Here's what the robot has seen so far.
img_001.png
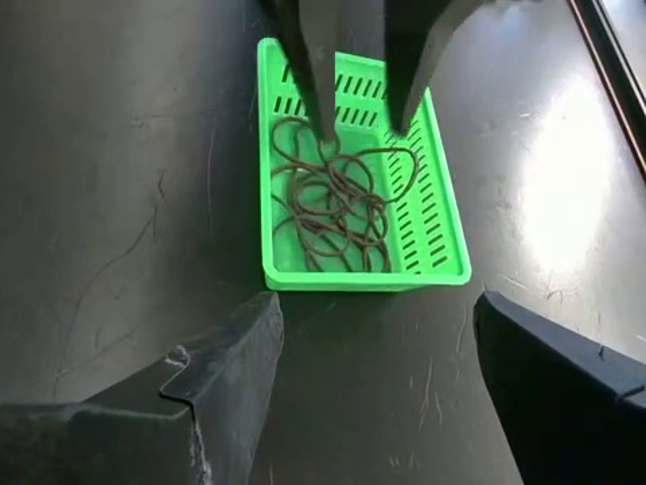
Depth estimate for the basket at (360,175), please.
about 0.308 m
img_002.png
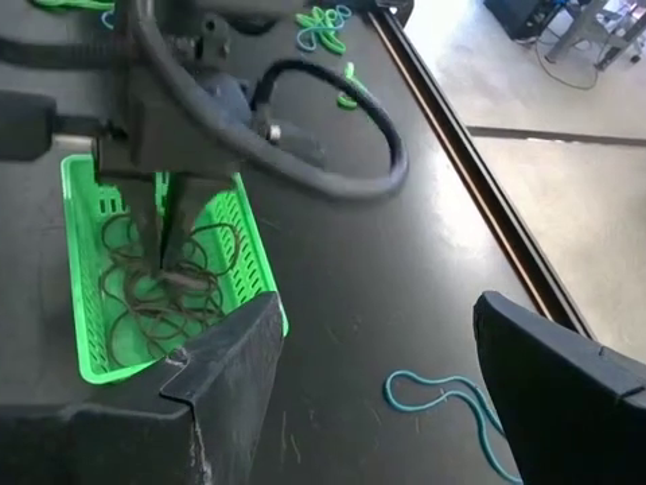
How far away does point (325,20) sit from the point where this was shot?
about 0.605 m
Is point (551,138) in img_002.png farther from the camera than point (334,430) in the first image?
yes
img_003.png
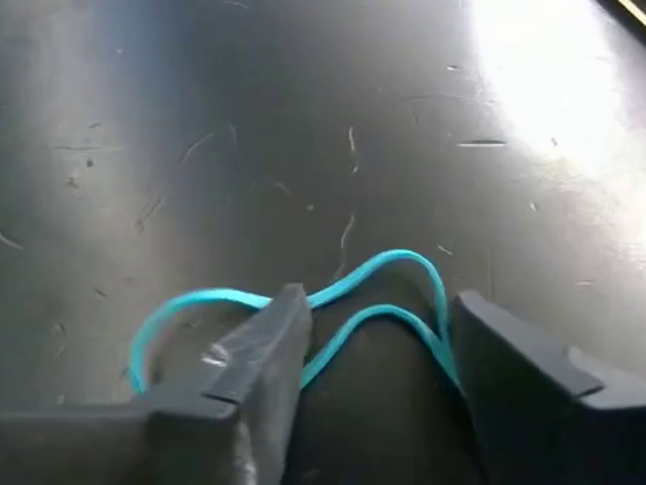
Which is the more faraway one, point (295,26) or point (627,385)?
point (295,26)
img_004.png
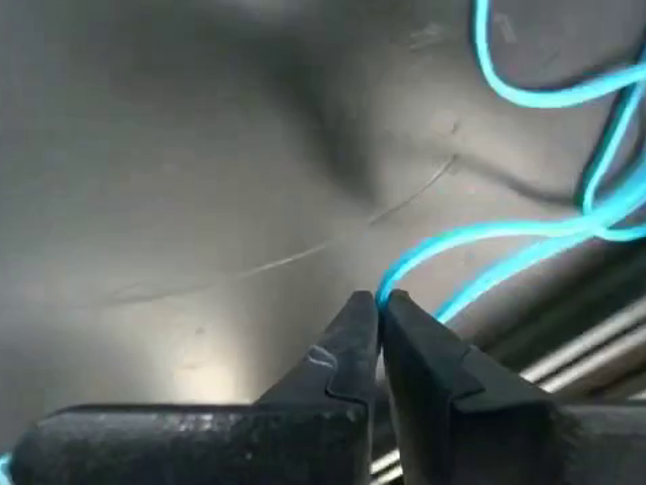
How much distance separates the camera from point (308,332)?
about 0.187 m
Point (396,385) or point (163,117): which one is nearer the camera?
point (396,385)
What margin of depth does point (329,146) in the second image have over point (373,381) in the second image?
about 0.118 m
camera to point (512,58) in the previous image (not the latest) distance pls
about 0.146 m
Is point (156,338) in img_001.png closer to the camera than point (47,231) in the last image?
no
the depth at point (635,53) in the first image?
about 2.293 m
